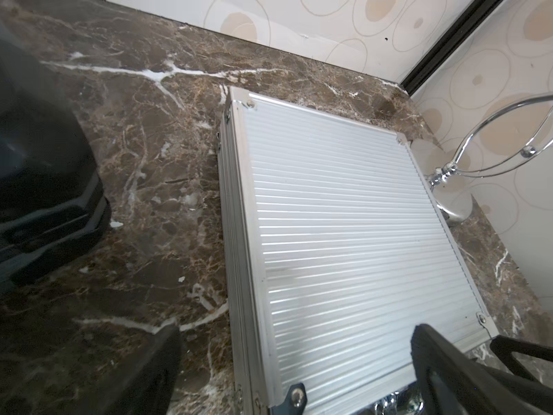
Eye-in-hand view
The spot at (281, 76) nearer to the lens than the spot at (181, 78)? no
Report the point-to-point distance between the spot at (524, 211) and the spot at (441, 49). about 35.4 cm
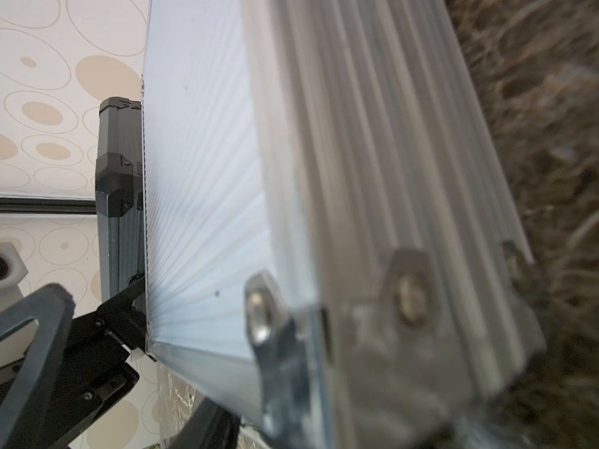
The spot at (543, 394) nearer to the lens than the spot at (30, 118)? yes
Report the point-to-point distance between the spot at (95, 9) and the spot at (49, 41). about 9.7 cm
